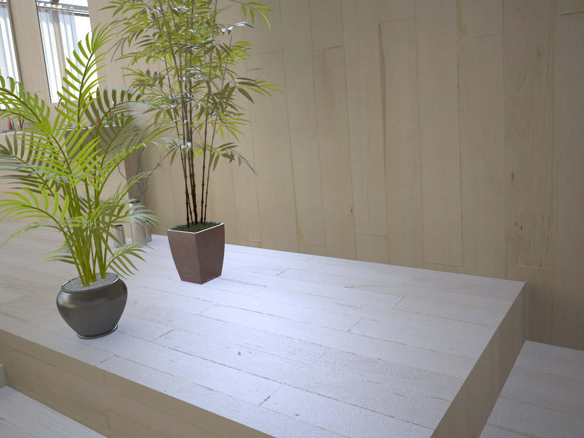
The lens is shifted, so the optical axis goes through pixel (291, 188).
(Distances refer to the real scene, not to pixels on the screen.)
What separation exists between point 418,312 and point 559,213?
2.33 ft

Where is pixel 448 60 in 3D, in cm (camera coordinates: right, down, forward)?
(68, -56, 219)

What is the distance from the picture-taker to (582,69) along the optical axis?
75.3 inches

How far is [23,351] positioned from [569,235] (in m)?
2.23

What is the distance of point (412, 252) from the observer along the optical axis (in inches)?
96.4

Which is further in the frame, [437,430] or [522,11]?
[522,11]

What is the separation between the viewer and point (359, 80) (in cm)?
245

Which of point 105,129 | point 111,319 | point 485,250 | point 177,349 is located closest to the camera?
point 177,349

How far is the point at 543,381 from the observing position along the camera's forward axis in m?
1.88

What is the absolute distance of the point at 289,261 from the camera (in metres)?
2.70

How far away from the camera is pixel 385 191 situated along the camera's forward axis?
2472mm

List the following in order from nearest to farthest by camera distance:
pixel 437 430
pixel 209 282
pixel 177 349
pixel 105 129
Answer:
pixel 437 430
pixel 177 349
pixel 105 129
pixel 209 282

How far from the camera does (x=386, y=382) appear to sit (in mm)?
1477

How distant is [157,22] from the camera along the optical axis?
8.59ft

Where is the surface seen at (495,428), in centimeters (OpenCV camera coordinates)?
(66, 78, 164)

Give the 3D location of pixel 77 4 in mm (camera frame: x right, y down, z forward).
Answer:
(-1525, -1314, 3596)

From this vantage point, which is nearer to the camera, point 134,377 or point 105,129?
point 134,377

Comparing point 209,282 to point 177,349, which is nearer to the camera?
point 177,349

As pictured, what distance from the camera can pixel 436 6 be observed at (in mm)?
2179

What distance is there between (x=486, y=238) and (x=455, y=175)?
31 centimetres

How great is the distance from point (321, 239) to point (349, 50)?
3.27 ft

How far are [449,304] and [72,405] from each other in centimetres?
148

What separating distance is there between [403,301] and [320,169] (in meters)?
0.88
